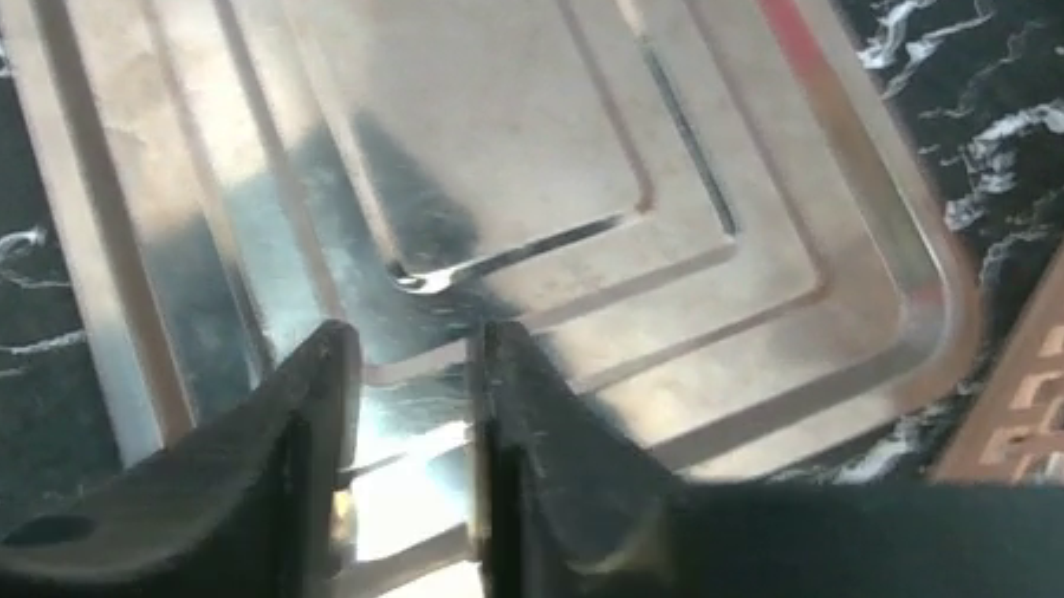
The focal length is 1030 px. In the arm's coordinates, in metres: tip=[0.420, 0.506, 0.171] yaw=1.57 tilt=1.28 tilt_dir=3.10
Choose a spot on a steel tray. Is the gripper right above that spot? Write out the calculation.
Steel tray: at (438, 69)
Spot straight below the gripper: (362, 485)
Error right in the picture ≈ 0.021 m
Error up in the picture ≈ 0.129 m
Picture right, in the arm's axes = (cos(yaw), sin(yaw)) = (cos(1.57), sin(1.57)) = (0.001, 1.000)
Picture up, in the arm's axes = (-sin(yaw), cos(yaw)) = (-1.000, 0.001)
Move = error right × picture right + error up × picture up = 0.021 × (0.001, 1.000) + 0.129 × (-1.000, 0.001) = (-0.129, 0.021) m
Goal = tip + move = (0.420, 0.506) + (-0.129, 0.021) = (0.291, 0.527) m
Distance to move = √((-0.129)² + 0.021²) = 0.131 m
Lined up (within 0.02 m)? 0.131 ≥ 0.02, so no
